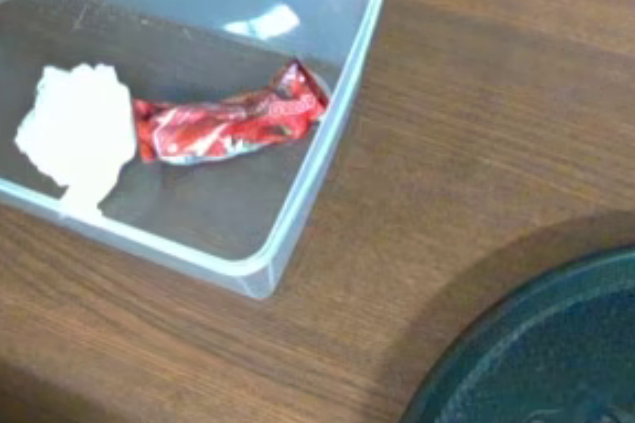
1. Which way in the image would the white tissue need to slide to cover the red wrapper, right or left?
right
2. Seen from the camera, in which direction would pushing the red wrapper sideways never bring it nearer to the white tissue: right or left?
right
